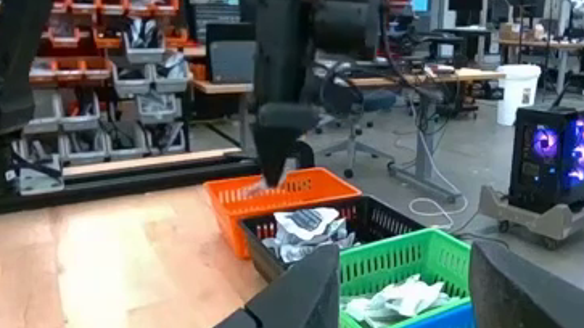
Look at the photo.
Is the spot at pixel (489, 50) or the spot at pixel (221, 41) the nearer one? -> The spot at pixel (221, 41)
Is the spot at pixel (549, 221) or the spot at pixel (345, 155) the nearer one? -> The spot at pixel (549, 221)
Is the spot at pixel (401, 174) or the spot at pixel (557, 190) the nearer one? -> The spot at pixel (557, 190)
